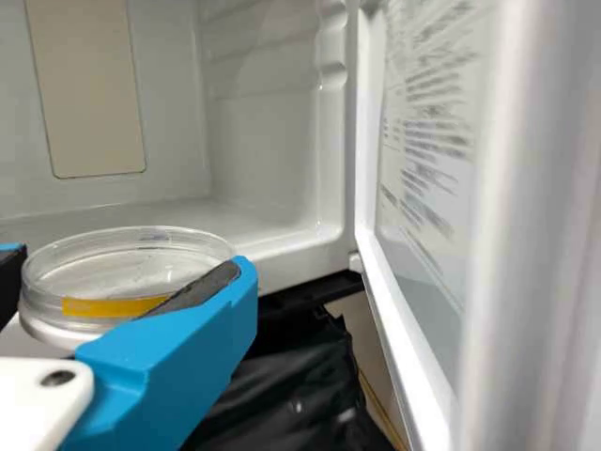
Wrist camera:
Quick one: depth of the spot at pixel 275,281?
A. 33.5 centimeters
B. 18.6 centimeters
A. 33.5 centimeters
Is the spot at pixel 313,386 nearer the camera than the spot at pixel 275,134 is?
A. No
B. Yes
B. Yes
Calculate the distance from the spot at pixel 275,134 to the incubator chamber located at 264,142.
2.0 centimeters
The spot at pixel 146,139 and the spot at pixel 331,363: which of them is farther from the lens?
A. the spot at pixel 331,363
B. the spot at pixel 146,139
B. the spot at pixel 146,139
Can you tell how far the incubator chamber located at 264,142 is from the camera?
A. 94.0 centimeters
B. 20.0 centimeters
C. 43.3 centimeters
C. 43.3 centimeters
